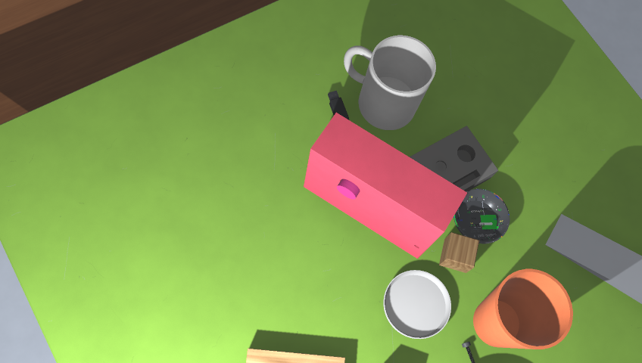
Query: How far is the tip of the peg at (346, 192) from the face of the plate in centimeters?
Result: 0.9
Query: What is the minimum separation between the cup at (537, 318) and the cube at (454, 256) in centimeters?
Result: 3.4
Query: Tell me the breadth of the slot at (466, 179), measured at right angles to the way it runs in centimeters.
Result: 0.9
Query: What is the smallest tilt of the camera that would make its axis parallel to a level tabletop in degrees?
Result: 70
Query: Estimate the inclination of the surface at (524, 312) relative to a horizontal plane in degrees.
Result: 84
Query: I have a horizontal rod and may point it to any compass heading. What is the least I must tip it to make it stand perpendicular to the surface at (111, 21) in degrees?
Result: 0
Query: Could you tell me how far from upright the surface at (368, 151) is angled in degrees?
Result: 90
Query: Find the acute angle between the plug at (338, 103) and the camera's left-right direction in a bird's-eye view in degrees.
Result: 71
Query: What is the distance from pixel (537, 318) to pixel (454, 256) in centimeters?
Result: 11.0
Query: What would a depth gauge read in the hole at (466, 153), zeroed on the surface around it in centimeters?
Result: 1.6
